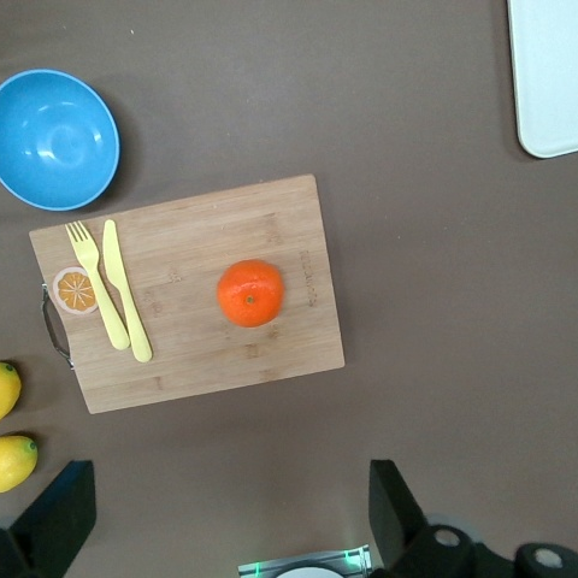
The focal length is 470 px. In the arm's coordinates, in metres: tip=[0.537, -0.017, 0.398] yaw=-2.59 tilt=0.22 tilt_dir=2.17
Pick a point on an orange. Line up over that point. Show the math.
Orange: at (249, 289)
Going straight down, the gripper lands at: (249, 246)
Error right in the picture ≈ 0.001 m
Error up in the picture ≈ -0.033 m
Picture right, in the arm's axes = (cos(yaw), sin(yaw)) = (cos(-2.59), sin(-2.59)) = (-0.852, -0.524)
Picture up, in the arm's axes = (-sin(yaw), cos(yaw)) = (0.524, -0.852)
Move = error right × picture right + error up × picture up = 0.001 × (-0.852, -0.524) + (-0.033) × (0.524, -0.852) = (-0.018, 0.028) m
Goal = tip + move = (0.537, -0.017) + (-0.018, 0.028) = (0.519, 0.011) m
Distance to move = √((-0.018)² + 0.028²) = 0.033 m
Lined up to begin with (within 0.02 m)? 0.033 ≥ 0.02, so no
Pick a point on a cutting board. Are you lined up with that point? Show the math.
Cutting board: at (180, 246)
Going straight down, the gripper lands at: (249, 246)
Error right in the picture ≈ -0.078 m
Error up in the picture ≈ 0.002 m
Picture right, in the arm's axes = (cos(yaw), sin(yaw)) = (cos(-2.59), sin(-2.59)) = (-0.852, -0.524)
Picture up, in the arm's axes = (-sin(yaw), cos(yaw)) = (0.524, -0.852)
Move = error right × picture right + error up × picture up = -0.078 × (-0.852, -0.524) + 0.002 × (0.524, -0.852) = (0.068, 0.039) m
Goal = tip + move = (0.537, -0.017) + (0.068, 0.039) = (0.605, 0.022) m
Distance to move = √(0.068² + 0.039²) = 0.078 m
Lined up (within 0.02 m)? 0.078 ≥ 0.02, so no
